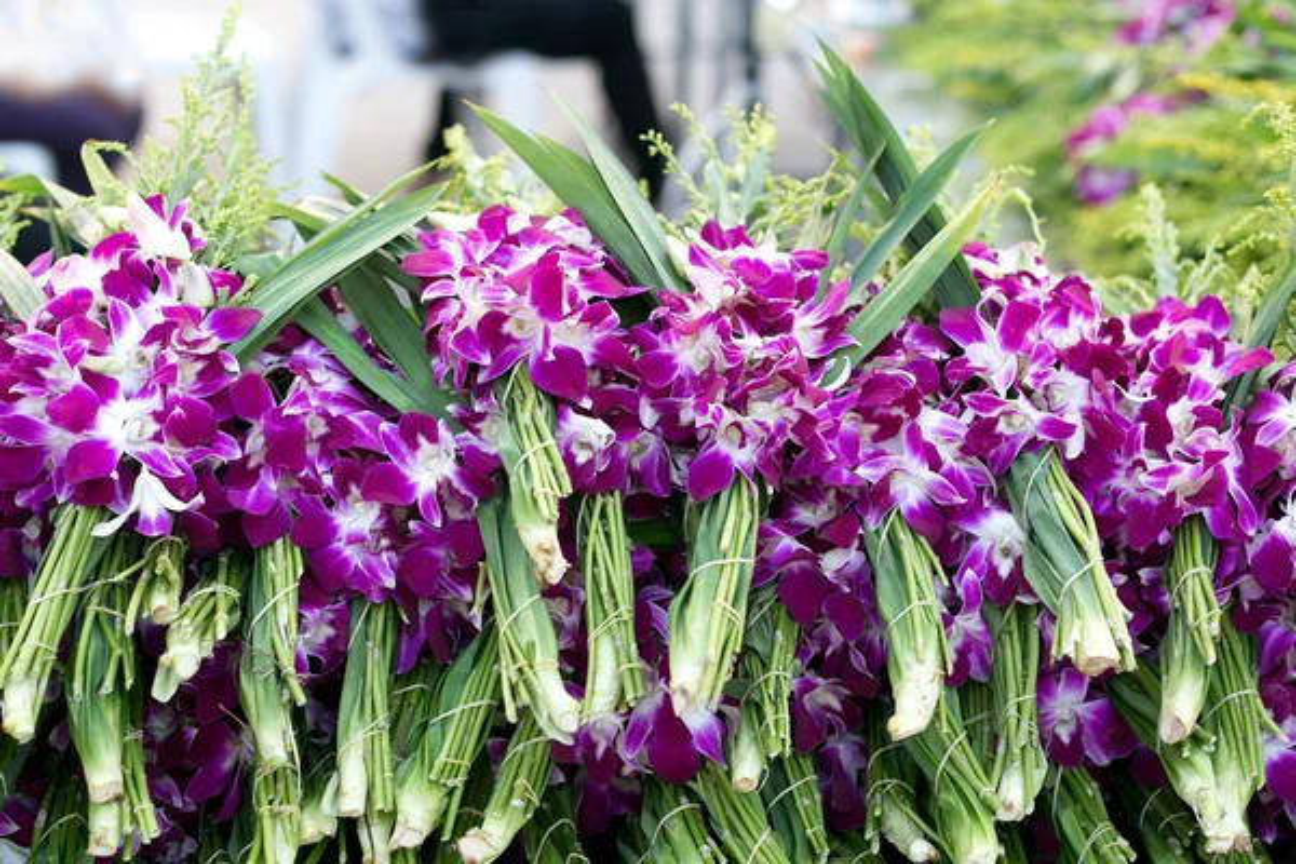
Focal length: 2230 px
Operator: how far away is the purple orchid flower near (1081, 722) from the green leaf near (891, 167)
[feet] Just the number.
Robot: 1.1
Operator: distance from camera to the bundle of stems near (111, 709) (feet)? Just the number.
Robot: 3.9
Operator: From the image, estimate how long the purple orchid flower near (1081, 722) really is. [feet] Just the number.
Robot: 0.2
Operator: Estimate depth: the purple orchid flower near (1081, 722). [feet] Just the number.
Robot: 4.1
